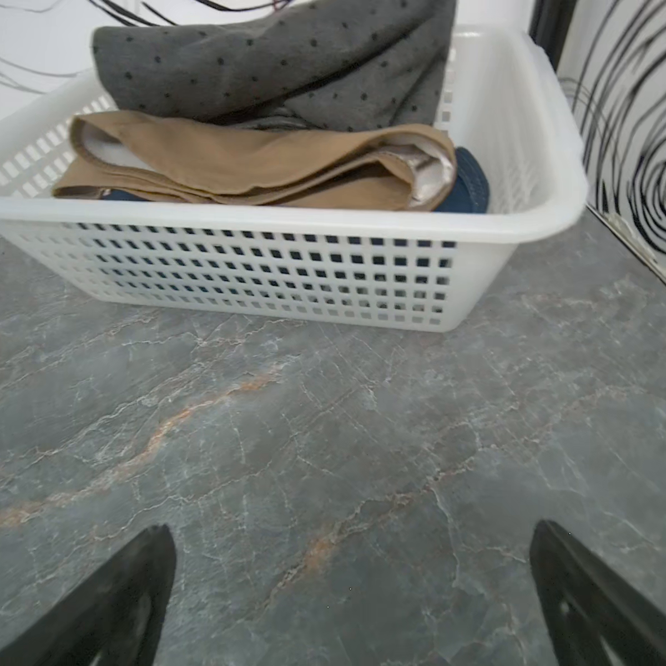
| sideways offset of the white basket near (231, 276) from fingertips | left by 7.4 cm |
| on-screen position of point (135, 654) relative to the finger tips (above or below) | below |
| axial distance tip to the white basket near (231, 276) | 15.4 cm |
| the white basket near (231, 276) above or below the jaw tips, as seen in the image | above |
